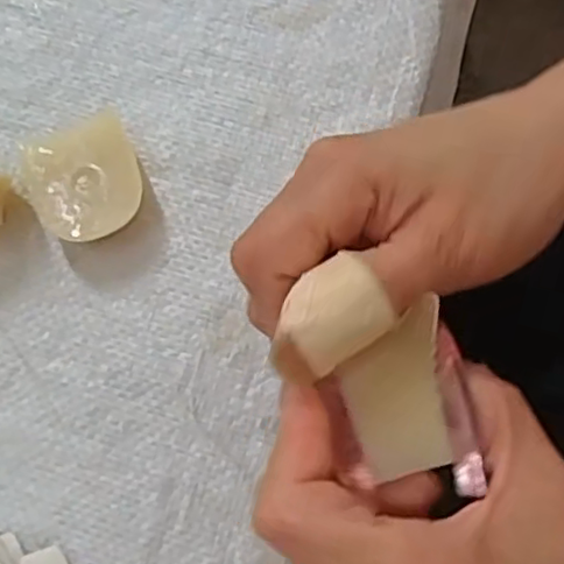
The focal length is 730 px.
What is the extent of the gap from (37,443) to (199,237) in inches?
3.74

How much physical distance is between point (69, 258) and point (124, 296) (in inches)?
1.02

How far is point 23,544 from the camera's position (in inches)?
9.99

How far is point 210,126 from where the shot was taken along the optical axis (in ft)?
0.95

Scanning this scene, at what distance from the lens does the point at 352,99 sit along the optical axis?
290 mm

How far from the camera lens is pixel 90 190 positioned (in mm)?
269

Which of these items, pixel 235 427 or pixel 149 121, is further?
pixel 149 121

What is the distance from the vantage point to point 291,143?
0.940 feet

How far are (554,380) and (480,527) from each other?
0.623ft

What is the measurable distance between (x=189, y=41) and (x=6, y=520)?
19.5cm

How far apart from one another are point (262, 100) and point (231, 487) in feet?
0.49

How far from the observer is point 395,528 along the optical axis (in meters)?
0.16

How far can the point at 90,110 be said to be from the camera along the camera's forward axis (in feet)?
0.96

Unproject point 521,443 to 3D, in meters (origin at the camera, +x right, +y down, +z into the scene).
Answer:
(0.063, 0.043, 0.188)

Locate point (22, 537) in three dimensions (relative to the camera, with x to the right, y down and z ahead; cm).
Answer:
(-9.0, 8.9, 25.5)

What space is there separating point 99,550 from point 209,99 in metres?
0.17

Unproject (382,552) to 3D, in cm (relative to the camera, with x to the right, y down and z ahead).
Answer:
(2.2, 6.0, 15.8)

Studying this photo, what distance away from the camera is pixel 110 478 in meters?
0.26

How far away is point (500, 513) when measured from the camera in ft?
0.57

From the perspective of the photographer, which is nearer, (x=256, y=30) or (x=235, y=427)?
(x=235, y=427)
